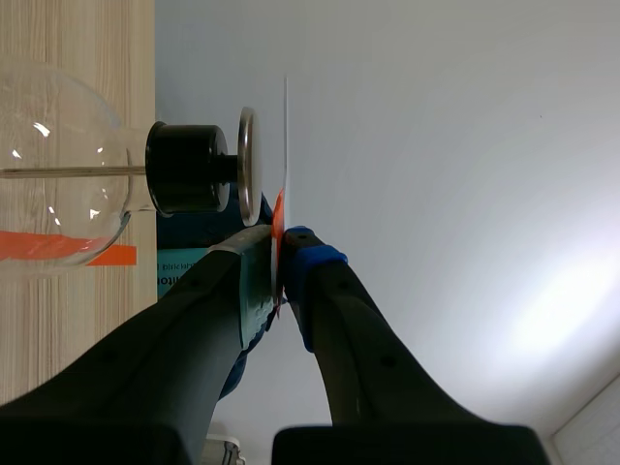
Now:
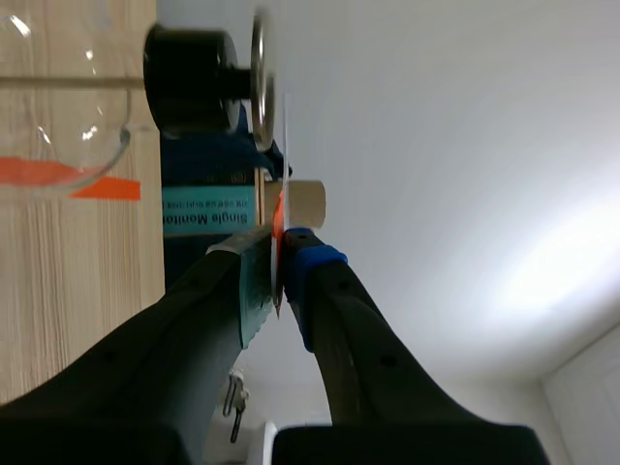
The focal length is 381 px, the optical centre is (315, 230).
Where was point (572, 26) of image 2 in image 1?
[537, 89]
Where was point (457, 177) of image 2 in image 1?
[446, 229]
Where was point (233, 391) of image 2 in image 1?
[229, 459]
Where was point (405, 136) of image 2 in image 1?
[392, 191]
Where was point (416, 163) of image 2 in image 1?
[404, 216]
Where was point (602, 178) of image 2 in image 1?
[585, 224]
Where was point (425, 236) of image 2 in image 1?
[419, 288]
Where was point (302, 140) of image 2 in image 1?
[294, 199]
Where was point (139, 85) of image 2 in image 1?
[140, 171]
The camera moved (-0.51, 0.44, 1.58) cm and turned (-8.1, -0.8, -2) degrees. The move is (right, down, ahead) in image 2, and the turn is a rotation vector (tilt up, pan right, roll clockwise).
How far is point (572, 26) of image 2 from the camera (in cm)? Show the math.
Match in image 1: (537, 89)
Lens distortion: small
Corrected for the turn = (537, 89) rotated by (8.1, 0.8, 2) degrees = (565, 31)
Shift in x = 565 - 572 = -7 px, too small to triangulate
Depth ≈ 77.9 cm
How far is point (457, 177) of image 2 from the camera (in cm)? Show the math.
Match in image 1: (446, 229)
Lens distortion: small
Corrected for the turn = (446, 229) rotated by (8.1, 0.8, 2) degrees = (454, 179)
Shift in x = 454 - 457 = -3 px, too small to triangulate
Depth ≈ 108.0 cm
